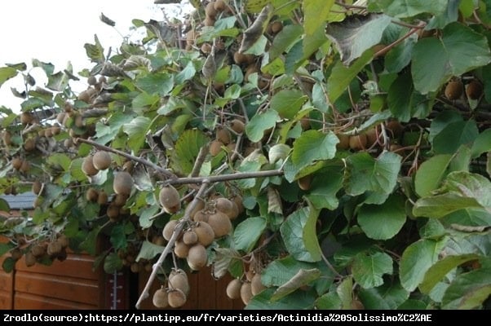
If you stretched a string from pixel x=395, y=81 straight to the thick stem at x=170, y=242, how long would it be? Give it in m.
0.59
Please report the distance between the lens and the thick stem at x=170, y=242. Give it in m.
1.83
Looking at this photo, what's the depth of the cluster of kiwi fruit at x=173, y=291? Give it in m.
1.97
Please tell me the depth of the green leaf at x=356, y=34 as seen from the camera. Give it in m.
1.70
Give me the range from the camera to pixel x=296, y=55. Give it in m.
1.96
